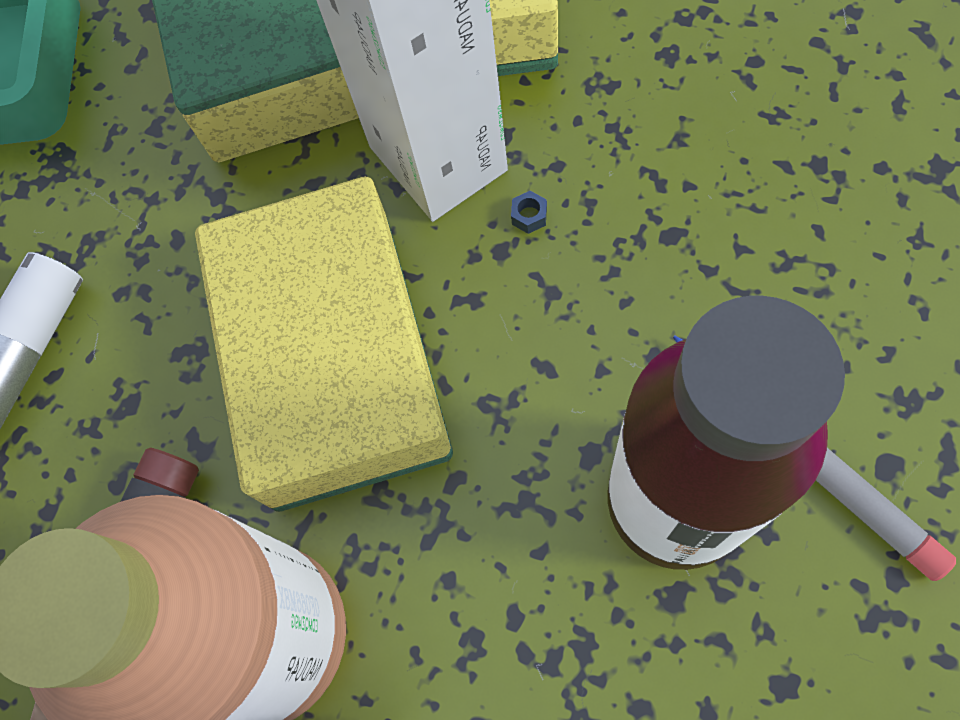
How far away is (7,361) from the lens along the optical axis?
0.299 metres

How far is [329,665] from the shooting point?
0.847 feet

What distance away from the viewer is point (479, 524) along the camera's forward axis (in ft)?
0.921

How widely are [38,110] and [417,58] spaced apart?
0.188 meters

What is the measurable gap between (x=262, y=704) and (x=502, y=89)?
243 mm

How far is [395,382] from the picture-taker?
26.7cm

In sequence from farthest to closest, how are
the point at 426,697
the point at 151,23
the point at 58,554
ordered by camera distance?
the point at 151,23 > the point at 426,697 > the point at 58,554

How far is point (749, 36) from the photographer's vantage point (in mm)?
340

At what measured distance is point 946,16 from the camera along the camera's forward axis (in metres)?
0.334

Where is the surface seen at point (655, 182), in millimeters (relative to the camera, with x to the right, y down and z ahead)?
(67, -67, 320)

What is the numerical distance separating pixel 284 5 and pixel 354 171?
2.59 inches

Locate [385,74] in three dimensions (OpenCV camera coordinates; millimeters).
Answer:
(-28, -84, 248)

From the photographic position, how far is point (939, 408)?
0.280 metres

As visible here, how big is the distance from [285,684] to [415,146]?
168mm

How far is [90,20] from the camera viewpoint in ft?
1.230

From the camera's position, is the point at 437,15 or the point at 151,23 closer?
the point at 437,15

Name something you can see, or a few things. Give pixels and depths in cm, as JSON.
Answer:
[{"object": "sponge", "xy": [318, 347], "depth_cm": 27.3}, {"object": "bottle", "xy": [724, 431], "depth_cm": 15.6}]

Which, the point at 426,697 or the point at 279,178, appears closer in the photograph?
the point at 426,697
